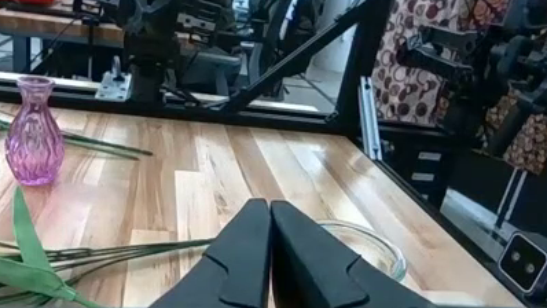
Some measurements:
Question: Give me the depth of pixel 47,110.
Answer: Approximately 18 inches

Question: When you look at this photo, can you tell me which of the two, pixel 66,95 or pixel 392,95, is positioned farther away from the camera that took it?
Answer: Pixel 392,95

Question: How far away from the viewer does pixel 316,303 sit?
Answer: Approximately 3 inches

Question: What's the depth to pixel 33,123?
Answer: Approximately 17 inches

